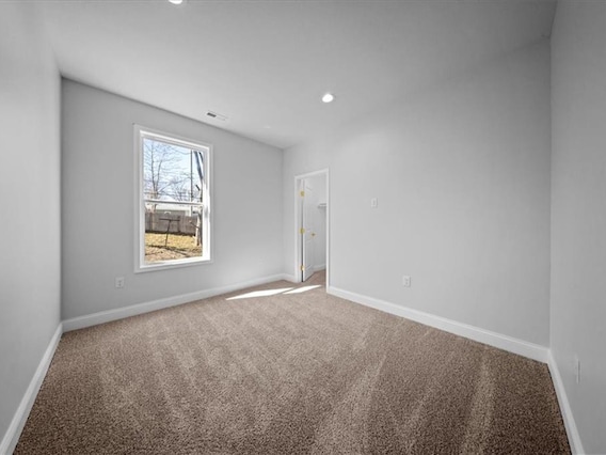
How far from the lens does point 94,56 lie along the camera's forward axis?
81.2 inches

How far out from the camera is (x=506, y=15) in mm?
1801

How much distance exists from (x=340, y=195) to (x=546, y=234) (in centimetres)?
221

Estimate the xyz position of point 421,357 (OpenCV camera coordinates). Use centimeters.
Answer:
(101, 111, 208)

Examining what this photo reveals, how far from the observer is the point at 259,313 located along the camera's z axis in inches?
117

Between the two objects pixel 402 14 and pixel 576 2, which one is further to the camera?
pixel 402 14

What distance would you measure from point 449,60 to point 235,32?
6.38 feet

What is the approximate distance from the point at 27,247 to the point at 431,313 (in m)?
3.51

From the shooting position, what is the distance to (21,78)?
4.41 feet

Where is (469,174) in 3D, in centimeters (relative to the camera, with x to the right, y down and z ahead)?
(165, -53, 244)

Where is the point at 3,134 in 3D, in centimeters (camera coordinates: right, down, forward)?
(-152, -47, 113)

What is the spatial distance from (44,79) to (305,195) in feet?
12.0

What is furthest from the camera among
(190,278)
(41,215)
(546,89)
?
(190,278)

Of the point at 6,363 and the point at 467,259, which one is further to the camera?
the point at 467,259

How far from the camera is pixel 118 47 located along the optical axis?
1.97 m

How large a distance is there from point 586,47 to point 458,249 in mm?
1703

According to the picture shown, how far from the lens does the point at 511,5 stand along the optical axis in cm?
173

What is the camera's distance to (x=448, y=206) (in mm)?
2583

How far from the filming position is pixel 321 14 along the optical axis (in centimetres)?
175

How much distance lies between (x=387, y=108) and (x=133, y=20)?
2697 mm

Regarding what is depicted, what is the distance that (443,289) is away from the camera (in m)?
2.62

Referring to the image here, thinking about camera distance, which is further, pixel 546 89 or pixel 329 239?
pixel 329 239

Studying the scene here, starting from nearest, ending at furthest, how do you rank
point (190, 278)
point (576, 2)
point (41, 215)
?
point (576, 2)
point (41, 215)
point (190, 278)
